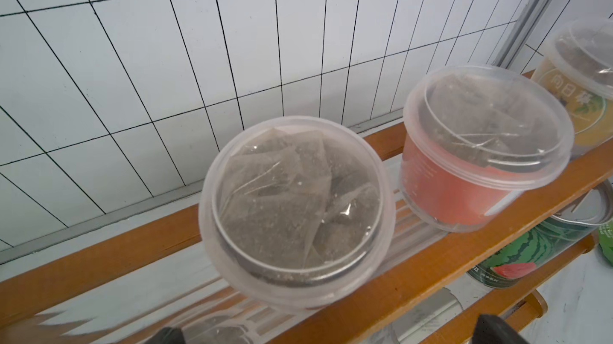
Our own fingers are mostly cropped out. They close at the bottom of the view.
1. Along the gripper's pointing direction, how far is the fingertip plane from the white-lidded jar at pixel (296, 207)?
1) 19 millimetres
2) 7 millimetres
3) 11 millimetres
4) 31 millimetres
4
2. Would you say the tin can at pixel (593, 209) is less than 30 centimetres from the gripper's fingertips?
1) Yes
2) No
1
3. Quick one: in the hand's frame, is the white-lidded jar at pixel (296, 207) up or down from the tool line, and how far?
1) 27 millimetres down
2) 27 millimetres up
2
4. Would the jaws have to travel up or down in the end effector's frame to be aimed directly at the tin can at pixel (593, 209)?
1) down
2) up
1
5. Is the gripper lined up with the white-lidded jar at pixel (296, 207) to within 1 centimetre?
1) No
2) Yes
1
